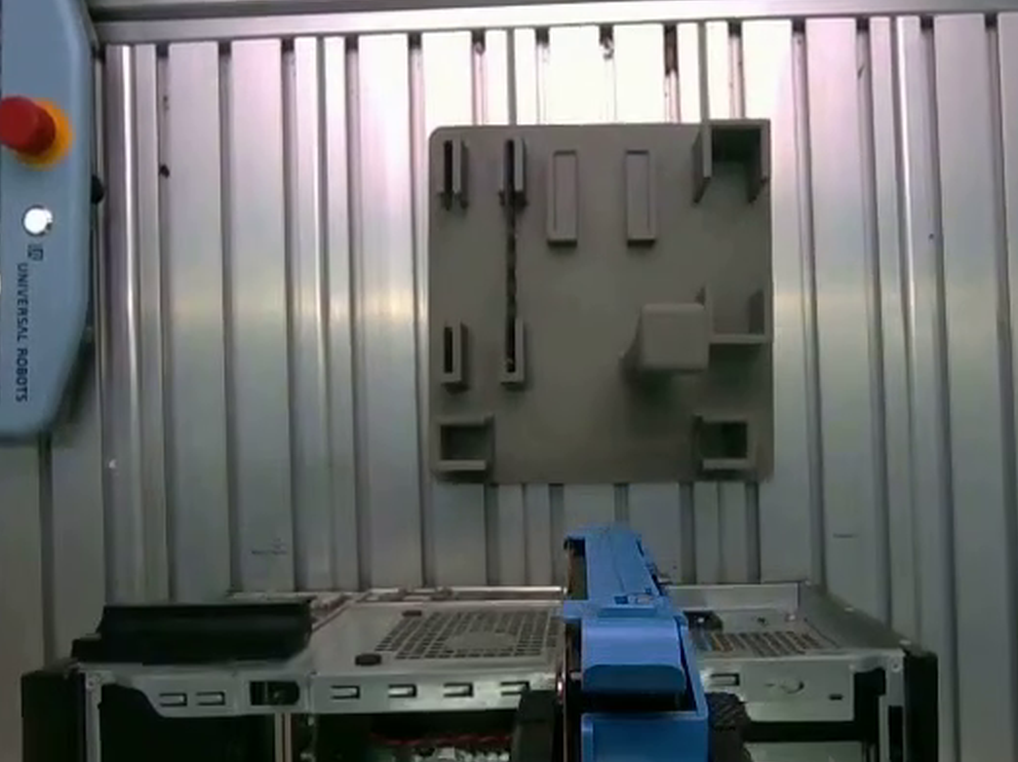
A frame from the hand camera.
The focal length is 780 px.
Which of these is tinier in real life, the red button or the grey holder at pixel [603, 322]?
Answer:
the red button
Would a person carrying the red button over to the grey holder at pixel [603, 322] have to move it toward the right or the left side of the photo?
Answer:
right
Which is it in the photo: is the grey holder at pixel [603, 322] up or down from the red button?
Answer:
down
